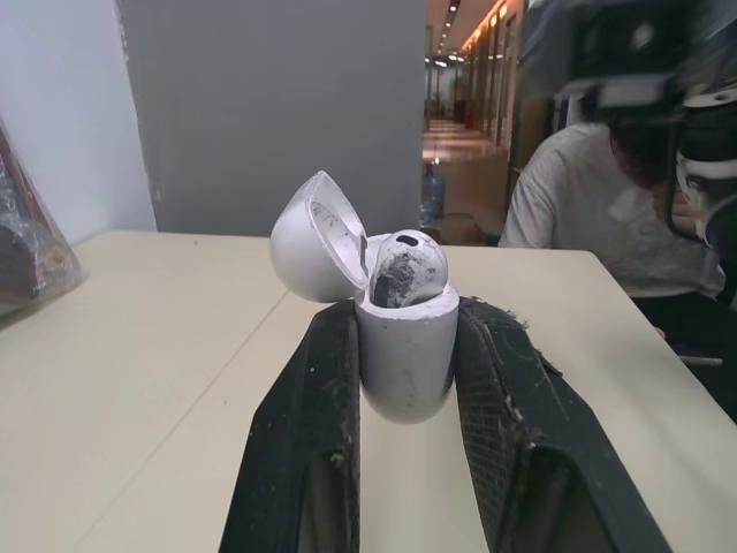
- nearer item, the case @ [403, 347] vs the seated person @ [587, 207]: the case
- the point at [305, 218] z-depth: 85 mm
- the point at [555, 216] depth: 885 mm
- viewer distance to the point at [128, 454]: 296 mm
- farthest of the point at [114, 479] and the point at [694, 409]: the point at [694, 409]
